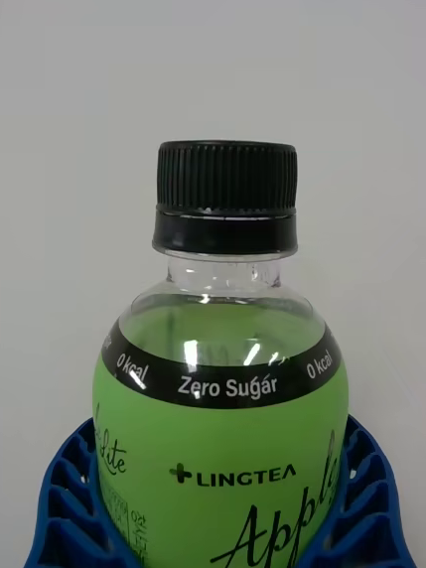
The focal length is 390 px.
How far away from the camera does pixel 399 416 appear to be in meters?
0.182

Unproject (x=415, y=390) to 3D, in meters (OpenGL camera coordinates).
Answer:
(0.095, -0.050, -0.181)

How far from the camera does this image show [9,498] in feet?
0.721

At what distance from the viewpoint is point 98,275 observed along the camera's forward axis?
19.8 cm

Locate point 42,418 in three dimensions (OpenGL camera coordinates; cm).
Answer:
(-9.2, -7.2, -20.9)

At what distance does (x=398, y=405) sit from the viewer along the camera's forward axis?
0.181 meters

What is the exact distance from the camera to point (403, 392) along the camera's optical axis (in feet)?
0.594

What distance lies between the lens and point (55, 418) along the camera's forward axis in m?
0.208

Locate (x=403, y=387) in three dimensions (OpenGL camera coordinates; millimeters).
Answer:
(90, -49, -181)

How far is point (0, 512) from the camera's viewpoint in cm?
22.3

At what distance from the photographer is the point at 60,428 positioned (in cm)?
20.9

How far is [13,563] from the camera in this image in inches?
9.07
